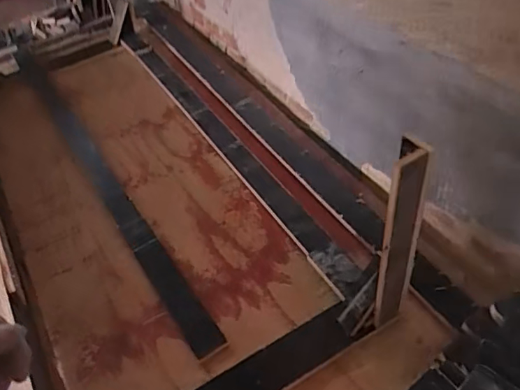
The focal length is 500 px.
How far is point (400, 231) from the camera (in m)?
0.71
